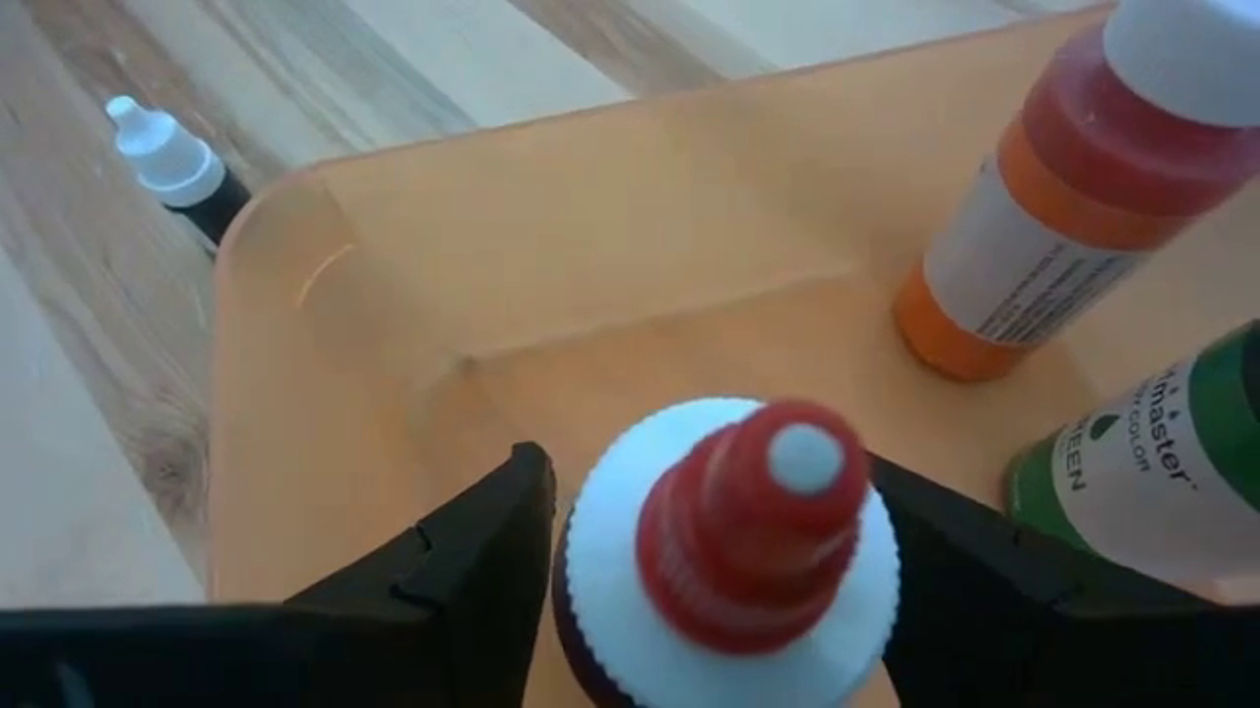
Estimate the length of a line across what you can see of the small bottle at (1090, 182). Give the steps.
True size ≈ 3.4 cm
Edges: (1026, 102), (1147, 254)
Size in the image = sqrt((1147 - 1026)^2 + (254 - 102)^2) = 194 px
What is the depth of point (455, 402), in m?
0.165
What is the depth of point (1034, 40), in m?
0.126
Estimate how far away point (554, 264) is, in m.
0.149
